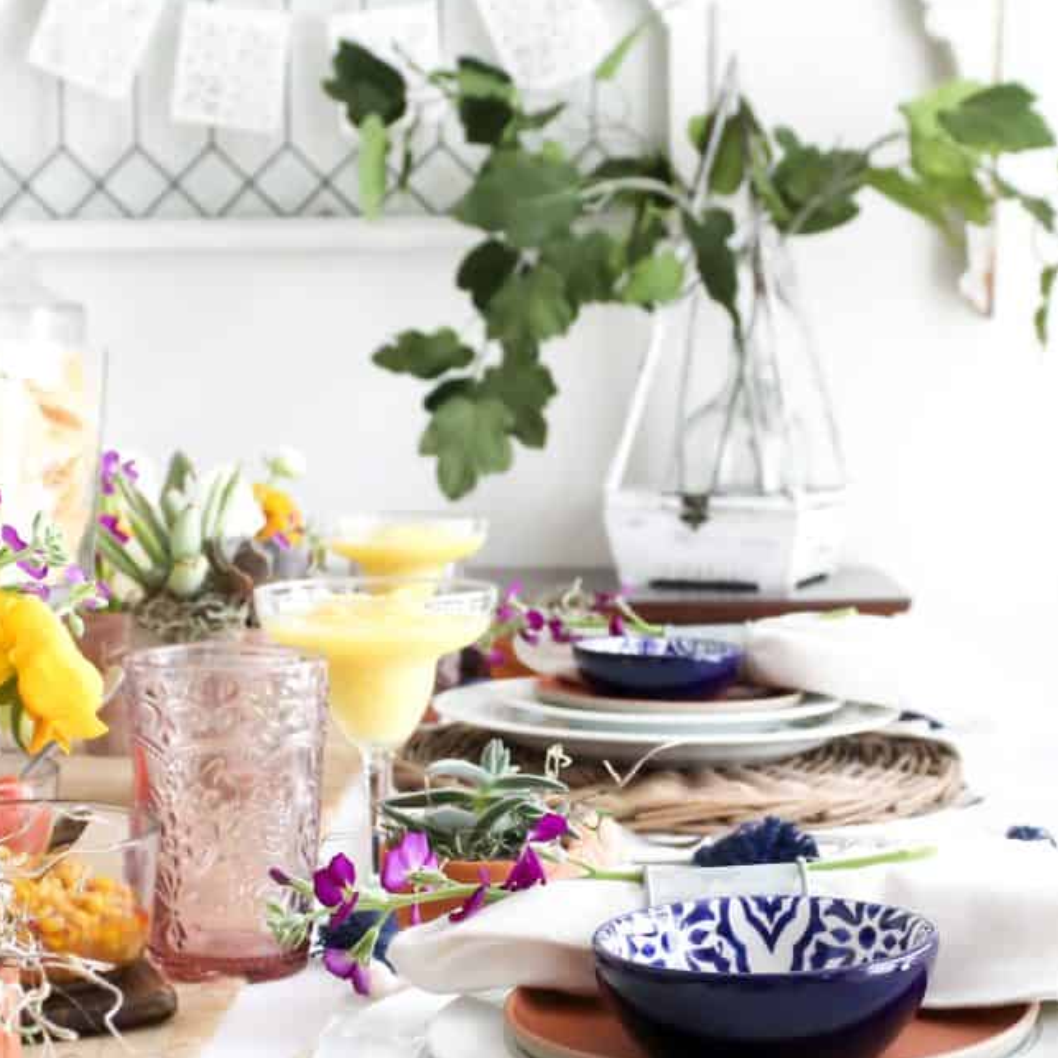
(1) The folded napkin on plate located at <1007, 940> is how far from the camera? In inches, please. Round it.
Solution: ~42 inches
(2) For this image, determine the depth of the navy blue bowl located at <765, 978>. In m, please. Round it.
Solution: ~0.98 meters
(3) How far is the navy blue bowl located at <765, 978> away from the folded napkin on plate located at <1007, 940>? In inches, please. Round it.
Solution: ~5 inches
